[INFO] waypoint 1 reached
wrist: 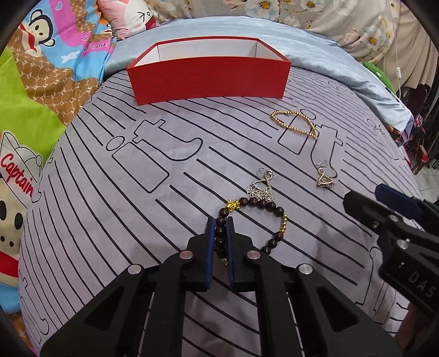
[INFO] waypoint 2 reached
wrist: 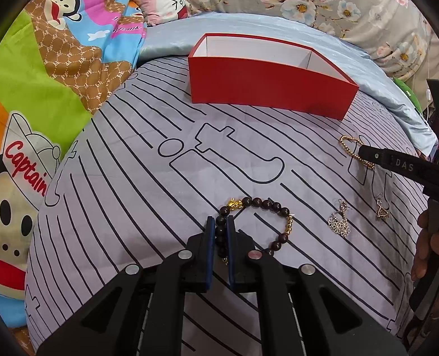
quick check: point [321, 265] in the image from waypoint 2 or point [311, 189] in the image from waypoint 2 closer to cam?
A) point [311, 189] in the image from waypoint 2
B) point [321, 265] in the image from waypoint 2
B
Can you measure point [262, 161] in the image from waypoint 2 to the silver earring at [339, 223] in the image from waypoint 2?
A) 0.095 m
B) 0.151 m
A
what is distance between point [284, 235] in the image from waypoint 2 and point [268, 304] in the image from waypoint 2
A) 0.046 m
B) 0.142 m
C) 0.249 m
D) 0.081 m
D
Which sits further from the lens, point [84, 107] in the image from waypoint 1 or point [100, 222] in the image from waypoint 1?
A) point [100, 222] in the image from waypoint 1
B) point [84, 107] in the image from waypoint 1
B
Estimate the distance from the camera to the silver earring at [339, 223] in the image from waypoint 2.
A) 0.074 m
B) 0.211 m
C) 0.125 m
C
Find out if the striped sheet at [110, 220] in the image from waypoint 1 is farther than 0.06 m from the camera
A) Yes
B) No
A
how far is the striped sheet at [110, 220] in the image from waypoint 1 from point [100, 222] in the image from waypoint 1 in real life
0.013 m
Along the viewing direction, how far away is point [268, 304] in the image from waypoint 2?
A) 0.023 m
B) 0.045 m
B
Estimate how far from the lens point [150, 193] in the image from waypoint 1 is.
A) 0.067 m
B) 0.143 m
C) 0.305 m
B
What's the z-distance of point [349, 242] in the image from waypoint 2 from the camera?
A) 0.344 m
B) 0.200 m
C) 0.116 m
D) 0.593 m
C
